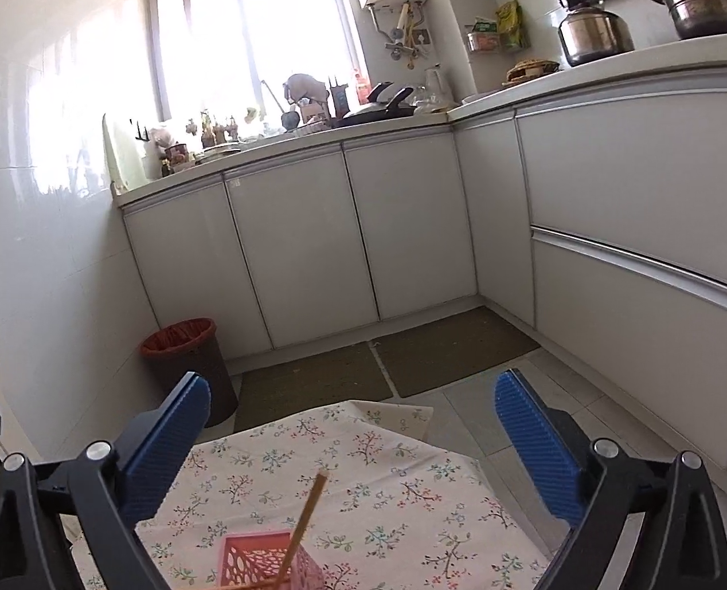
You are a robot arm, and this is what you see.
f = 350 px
The z-distance from the camera to point 245,385 is 121 cm.
Along the camera's viewing axis, point 234,268 is 114 cm out.
Measured from the camera, the closer of point 200,368 and point 287,133 is point 200,368.
In the depth comparison of point 290,490 and point 313,84, the closer one is point 290,490.
Point 597,337 lies at roughly 71 cm from the camera.
